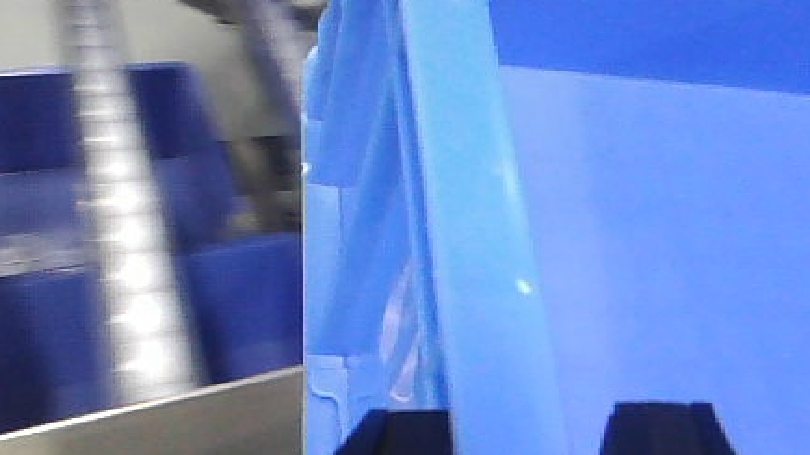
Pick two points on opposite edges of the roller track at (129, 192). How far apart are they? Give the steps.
Real size ≈ 4.5 cm
Endpoints: (85, 199), (158, 188)
Size in pixels = √((158 - 85)² + (199 - 188)²) = 74 px
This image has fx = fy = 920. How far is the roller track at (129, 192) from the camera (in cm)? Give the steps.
Depth = focal length · real size / size in pixels = 920 · 4.5 / 74 = 55.9 cm
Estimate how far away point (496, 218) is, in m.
0.110
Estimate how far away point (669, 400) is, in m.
0.333
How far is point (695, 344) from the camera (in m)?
0.315
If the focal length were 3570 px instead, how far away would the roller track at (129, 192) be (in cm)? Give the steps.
Depth = focal length · real size / size in pixels = 3570 · 4.5 / 74 = 217.1 cm
